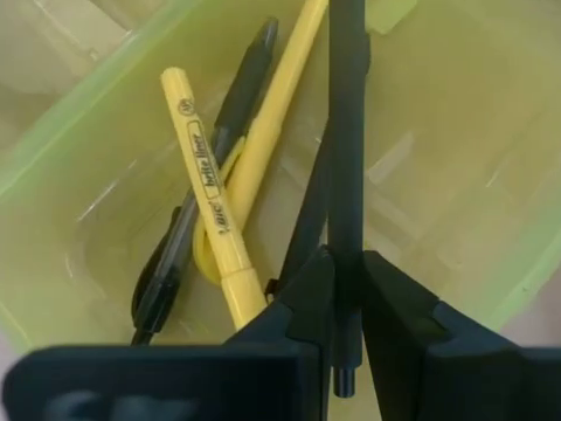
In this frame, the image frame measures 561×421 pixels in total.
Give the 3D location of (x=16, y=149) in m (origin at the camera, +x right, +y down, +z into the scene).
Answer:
(-0.111, -0.026, 0.168)

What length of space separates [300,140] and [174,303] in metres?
0.078

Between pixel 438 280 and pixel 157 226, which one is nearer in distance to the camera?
pixel 438 280

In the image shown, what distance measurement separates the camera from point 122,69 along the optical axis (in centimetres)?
16.9

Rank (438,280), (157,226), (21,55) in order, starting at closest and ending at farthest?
(438,280)
(157,226)
(21,55)

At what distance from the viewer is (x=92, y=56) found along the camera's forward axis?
0.174m

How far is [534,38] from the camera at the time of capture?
0.141 meters

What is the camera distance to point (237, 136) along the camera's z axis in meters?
0.143

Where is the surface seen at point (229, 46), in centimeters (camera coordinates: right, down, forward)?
(-2.1, -7.1, 16.4)

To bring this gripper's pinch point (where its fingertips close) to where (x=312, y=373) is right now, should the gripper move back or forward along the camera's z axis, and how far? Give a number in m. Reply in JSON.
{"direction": "back", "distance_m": 0.052}

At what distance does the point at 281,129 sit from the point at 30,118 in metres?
0.110

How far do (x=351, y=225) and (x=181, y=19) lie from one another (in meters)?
0.134

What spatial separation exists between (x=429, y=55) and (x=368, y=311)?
0.112m

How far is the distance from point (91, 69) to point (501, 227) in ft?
0.593

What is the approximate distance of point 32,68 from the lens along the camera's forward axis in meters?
0.177

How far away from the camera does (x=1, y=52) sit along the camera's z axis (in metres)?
0.181

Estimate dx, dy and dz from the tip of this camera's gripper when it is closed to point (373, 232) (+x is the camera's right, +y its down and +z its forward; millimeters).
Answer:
(14, -11, 27)

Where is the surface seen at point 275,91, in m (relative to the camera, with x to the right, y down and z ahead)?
(-0.002, -0.044, 0.141)

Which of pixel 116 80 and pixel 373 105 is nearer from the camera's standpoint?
pixel 373 105

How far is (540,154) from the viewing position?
131 millimetres

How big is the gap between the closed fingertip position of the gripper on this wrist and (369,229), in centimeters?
3.2

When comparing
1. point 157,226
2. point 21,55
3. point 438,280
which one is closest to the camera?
point 438,280

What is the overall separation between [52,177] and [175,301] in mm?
75

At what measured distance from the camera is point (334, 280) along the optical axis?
0.087 m

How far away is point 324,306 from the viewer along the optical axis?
71 millimetres

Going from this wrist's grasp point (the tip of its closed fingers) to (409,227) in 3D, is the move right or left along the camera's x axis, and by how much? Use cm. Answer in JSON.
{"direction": "right", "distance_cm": 2.7}

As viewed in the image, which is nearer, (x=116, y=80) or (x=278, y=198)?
(x=278, y=198)
